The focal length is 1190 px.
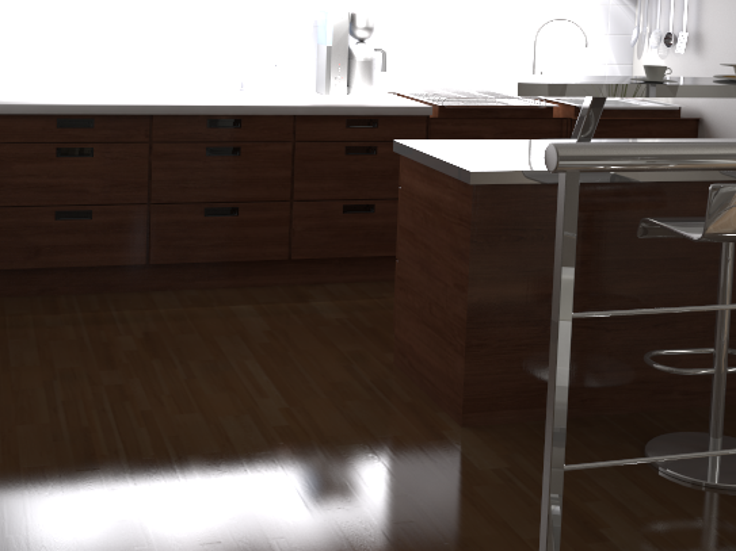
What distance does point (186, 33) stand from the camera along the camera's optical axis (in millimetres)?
5460

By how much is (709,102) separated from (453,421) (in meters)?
2.62

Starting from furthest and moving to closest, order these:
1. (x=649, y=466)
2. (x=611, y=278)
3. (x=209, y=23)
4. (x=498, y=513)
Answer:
(x=209, y=23) → (x=611, y=278) → (x=649, y=466) → (x=498, y=513)

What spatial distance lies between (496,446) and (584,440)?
0.28 meters

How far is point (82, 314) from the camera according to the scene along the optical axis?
472 centimetres

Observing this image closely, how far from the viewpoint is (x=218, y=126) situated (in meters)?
4.99

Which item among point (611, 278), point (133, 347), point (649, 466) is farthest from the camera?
point (133, 347)

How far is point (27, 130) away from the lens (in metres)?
4.74

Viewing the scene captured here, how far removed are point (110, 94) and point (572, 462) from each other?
2.75 metres

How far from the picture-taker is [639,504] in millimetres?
3266

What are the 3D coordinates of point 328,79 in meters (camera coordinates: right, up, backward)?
(-0.18, 0.92, -5.50)

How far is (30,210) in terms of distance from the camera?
4.82 meters

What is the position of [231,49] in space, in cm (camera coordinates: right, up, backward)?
(-64, 104, -541)

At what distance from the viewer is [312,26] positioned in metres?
5.64

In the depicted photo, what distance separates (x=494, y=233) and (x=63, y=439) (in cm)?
139

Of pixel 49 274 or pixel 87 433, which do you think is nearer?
pixel 87 433

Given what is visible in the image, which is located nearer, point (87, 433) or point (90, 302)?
point (87, 433)

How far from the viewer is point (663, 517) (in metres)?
3.19

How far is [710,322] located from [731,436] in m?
0.38

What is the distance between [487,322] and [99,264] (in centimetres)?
196

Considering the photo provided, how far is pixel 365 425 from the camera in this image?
146 inches

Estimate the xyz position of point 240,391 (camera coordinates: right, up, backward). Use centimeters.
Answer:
(-41, -37, -395)

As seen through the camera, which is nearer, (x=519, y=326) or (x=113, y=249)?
(x=519, y=326)
